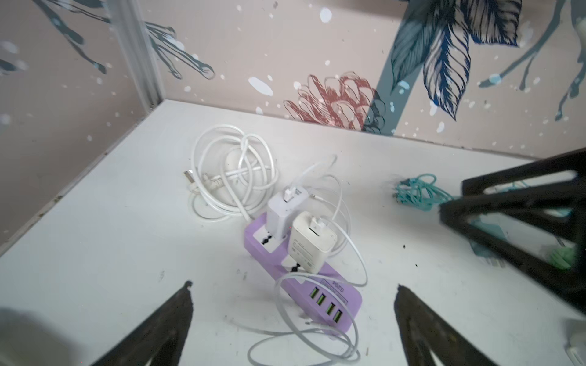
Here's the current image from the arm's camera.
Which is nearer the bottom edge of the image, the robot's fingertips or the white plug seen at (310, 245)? the robot's fingertips
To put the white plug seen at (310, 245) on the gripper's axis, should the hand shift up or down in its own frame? down
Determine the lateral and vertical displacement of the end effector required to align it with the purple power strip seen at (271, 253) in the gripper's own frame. left 24 mm, then down 103 mm
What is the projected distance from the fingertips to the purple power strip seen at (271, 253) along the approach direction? ~125 mm
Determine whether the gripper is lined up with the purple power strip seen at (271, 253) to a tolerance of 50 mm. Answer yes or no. no
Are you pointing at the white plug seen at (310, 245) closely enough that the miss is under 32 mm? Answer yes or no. no
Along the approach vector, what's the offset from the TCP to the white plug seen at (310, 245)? ~96 mm
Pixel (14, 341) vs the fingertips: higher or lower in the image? lower
